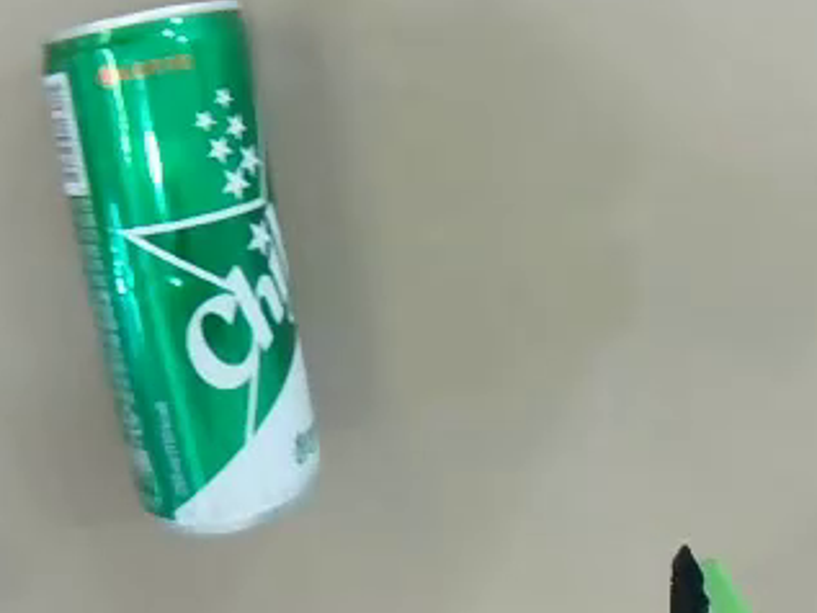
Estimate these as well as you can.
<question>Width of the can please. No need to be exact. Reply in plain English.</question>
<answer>About 5 cm, judging by the image.</answer>
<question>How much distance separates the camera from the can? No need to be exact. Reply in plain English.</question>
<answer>It's about 22 cm away.</answer>
